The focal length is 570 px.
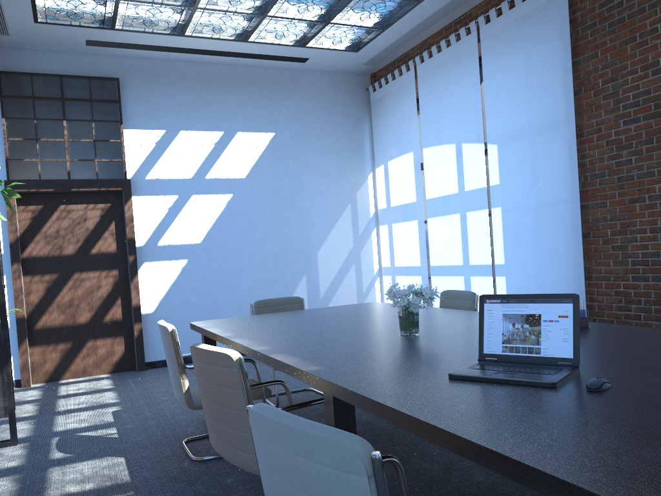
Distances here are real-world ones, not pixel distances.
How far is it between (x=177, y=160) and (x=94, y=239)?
146 cm

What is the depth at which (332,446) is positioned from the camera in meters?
1.20

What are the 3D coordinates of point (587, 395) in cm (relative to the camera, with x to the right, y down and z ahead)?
(79, 38, 176)

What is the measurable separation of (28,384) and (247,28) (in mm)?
4913

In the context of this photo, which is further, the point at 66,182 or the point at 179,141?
the point at 179,141

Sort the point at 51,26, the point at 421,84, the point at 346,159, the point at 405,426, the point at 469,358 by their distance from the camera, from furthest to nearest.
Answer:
the point at 346,159
the point at 421,84
the point at 51,26
the point at 469,358
the point at 405,426

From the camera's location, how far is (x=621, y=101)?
191 inches

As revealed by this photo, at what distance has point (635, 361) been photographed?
2.17m

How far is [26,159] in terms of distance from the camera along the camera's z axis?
6.76 metres

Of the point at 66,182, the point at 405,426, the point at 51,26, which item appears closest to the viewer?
the point at 405,426

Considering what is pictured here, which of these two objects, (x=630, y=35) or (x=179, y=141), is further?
(x=179, y=141)

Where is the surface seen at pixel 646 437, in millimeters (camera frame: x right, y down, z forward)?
(751, 396, 1359)

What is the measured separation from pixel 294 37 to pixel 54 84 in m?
2.96

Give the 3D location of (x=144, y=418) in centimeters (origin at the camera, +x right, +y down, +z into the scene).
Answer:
(-161, 128, 495)

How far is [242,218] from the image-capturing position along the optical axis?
311 inches

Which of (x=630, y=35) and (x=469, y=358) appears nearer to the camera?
(x=469, y=358)

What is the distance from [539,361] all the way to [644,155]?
3372 millimetres

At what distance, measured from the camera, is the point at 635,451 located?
4.18ft

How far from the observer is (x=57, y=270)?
7.00m

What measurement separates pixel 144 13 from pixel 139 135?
165 cm

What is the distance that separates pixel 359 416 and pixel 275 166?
14.8 ft

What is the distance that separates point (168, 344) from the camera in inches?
148

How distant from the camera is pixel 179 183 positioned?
7548 mm
